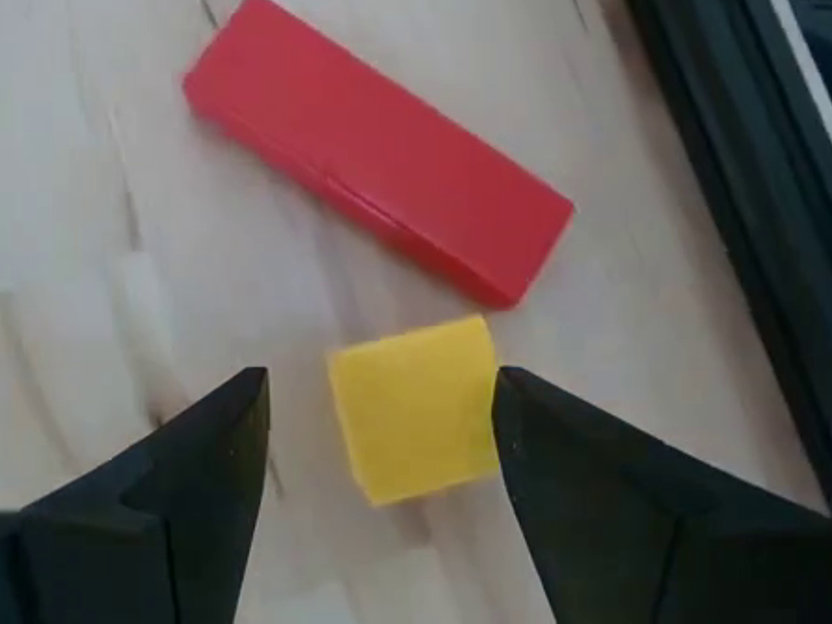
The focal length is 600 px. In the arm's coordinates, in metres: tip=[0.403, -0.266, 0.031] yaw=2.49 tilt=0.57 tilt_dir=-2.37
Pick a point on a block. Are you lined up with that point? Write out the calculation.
Block: at (414, 380)
Where the gripper would land: (385, 394)
Offset right in the picture: about 0.005 m
Offset up in the picture: about 0.003 m
Picture right, in the arm's axes = (cos(yaw), sin(yaw)) = (cos(2.49), sin(2.49)) = (-0.795, 0.606)
Picture up, in the arm's axes = (-sin(yaw), cos(yaw)) = (-0.606, -0.795)
Move = offset right * picture right + offset up * picture up = 0.005 * (-0.795, 0.606) + 0.003 * (-0.606, -0.795) = (-0.006, 0.001) m
Goal = tip + move = (0.403, -0.266) + (-0.006, 0.001) = (0.397, -0.265) m
Distance to move = sqrt((-0.006)^2 + 0.001^2) = 0.006 m
Lined up (within 0.02 m)? 0.006 < 0.02, so yes
